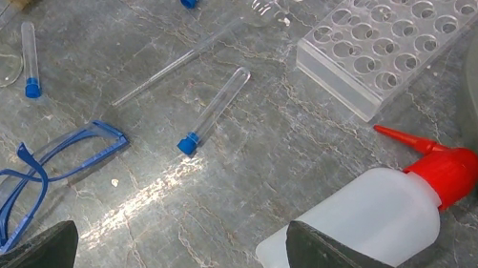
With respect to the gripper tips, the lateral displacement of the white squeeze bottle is 0.122m to the right.
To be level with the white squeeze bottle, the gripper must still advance 0.049m.
